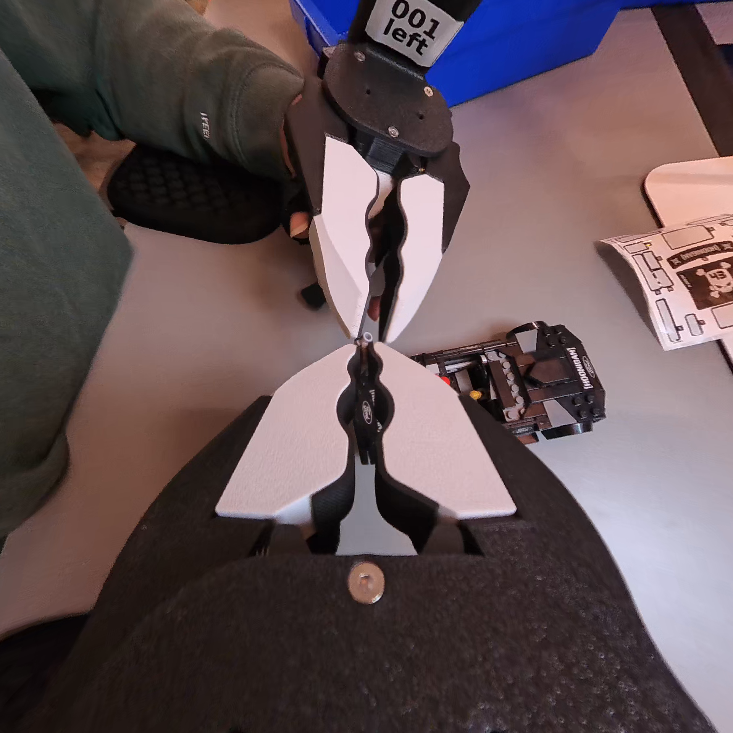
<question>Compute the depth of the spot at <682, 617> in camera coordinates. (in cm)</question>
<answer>17.2 centimetres</answer>
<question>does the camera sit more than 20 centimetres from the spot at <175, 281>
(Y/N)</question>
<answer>Y</answer>
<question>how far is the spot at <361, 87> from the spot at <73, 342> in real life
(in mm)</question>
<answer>258 millimetres</answer>
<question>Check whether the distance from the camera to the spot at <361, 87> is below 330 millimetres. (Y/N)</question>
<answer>Y</answer>
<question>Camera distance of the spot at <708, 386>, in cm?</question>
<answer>21.3 centimetres</answer>
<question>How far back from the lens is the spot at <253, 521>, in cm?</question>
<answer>6.2 centimetres</answer>
